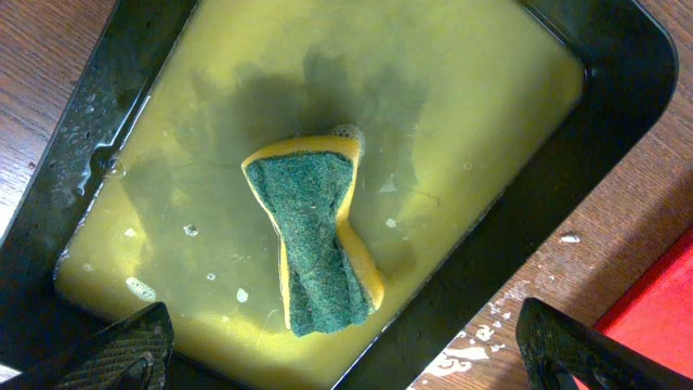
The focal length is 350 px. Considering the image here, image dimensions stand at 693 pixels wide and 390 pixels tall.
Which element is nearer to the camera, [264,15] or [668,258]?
[264,15]

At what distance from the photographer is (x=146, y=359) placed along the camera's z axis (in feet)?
0.27

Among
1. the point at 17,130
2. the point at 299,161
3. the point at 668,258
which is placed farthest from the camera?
the point at 668,258

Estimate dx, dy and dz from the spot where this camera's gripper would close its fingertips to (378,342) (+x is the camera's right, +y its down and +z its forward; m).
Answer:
(0.020, 0.053, 0.112)

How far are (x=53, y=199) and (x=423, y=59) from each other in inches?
6.92

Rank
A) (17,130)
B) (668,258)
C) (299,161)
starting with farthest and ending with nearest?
1. (668,258)
2. (17,130)
3. (299,161)

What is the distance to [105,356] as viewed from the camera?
0.225ft

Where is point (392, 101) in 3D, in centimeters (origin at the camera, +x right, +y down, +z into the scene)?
(2.2, -4.6, 17.0)

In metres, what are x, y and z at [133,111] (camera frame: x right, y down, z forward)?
(-0.098, -0.039, 0.161)

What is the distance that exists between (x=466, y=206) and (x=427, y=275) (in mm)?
45

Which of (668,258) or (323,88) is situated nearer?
(323,88)

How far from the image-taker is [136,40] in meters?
0.13

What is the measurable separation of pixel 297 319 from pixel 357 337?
54 millimetres

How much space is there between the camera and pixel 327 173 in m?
0.15

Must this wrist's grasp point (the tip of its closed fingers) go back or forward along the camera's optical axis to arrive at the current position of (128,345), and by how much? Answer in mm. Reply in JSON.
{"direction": "back", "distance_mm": 20}

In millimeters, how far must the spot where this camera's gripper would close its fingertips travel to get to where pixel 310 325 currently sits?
85

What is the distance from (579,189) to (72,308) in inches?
10.21

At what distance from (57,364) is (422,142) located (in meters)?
0.16

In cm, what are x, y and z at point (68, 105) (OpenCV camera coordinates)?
(-9.9, -3.2, 12.4)

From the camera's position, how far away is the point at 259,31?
15.7cm

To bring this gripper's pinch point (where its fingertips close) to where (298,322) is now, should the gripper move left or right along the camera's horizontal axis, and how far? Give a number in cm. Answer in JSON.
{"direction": "left", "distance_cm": 2.3}

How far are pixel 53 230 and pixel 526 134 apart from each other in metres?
0.23

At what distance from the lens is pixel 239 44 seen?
0.518 ft

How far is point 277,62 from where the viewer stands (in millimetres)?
161

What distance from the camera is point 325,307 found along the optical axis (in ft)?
0.55

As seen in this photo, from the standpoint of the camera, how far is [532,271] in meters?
0.21
